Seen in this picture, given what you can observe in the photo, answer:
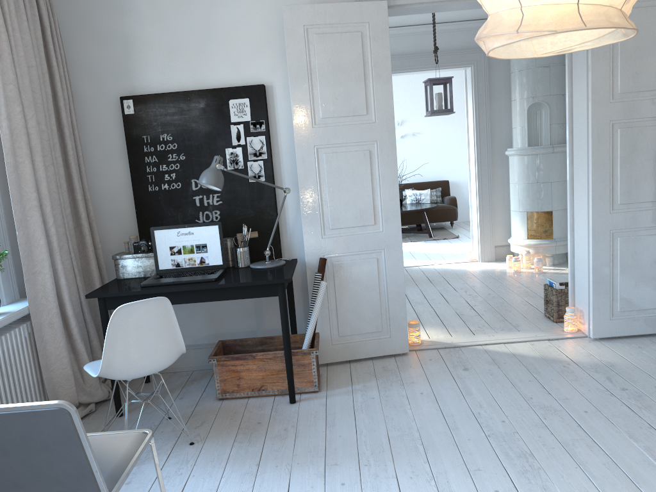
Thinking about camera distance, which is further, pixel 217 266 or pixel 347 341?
pixel 347 341

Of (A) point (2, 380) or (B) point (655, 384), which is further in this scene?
(B) point (655, 384)

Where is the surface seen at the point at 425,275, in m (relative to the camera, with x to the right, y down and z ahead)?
(1.11, 0.21, 6.50)

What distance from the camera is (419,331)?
162 inches

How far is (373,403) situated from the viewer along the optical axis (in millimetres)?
3239

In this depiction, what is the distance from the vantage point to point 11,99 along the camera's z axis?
9.78ft

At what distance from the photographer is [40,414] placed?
1577mm

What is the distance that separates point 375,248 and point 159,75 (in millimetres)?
1829

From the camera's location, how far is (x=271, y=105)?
3.77 meters

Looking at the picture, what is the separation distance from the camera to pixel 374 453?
269cm

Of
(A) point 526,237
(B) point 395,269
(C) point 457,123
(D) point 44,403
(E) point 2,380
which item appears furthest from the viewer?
(C) point 457,123

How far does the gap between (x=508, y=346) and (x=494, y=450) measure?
146cm

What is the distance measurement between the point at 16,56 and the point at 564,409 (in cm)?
346

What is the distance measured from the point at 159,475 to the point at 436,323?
2.96 m

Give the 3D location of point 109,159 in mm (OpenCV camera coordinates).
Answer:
(-1470, -651, 3828)

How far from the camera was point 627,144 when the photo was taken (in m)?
3.72

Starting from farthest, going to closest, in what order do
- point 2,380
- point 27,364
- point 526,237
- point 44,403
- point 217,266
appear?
point 526,237 > point 217,266 > point 27,364 > point 2,380 > point 44,403

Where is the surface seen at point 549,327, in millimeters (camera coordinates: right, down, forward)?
(1680, 541, 4313)

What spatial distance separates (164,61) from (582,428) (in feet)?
10.8

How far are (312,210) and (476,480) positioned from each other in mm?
1951

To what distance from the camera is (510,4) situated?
1145mm

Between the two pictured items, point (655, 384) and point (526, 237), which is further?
point (526, 237)

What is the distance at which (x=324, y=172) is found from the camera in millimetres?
3696
